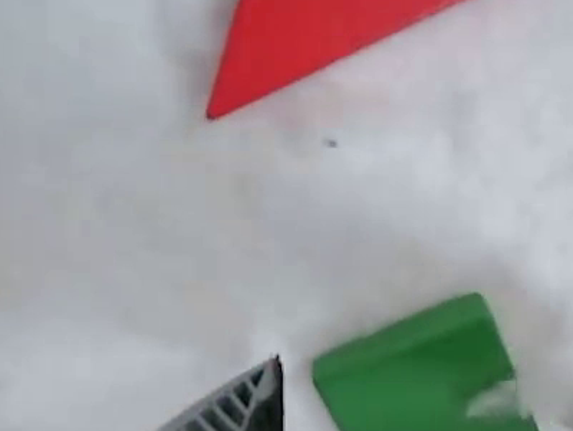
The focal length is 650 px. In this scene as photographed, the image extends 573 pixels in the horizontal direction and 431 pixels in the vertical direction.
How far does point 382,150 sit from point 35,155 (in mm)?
61

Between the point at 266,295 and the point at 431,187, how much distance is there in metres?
0.04

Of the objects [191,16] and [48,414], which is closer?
[191,16]

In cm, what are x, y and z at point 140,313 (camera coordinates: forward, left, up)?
(12.6, 2.8, -1.9)

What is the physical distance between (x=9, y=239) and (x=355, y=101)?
0.07 m

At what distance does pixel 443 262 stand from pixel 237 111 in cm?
4.6

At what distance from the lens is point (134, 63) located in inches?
4.39

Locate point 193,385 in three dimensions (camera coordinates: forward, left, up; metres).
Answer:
(0.130, 0.019, -0.034)

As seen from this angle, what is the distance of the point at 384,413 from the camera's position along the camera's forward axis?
0.12 metres

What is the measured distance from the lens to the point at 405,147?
113 millimetres

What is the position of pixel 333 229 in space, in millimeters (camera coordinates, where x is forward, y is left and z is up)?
(118, -9, -2)

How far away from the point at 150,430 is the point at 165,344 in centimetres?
2.1

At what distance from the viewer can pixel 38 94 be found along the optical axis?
0.11m

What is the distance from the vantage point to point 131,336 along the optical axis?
0.13m

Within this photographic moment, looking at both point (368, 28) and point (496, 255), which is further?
point (496, 255)

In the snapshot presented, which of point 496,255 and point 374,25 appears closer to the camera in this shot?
point 374,25

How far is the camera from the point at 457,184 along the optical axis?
11.4 centimetres

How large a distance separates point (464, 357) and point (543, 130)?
42 mm

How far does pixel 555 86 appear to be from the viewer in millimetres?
109

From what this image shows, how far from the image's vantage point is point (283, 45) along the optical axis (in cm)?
9.9

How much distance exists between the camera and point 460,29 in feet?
0.35
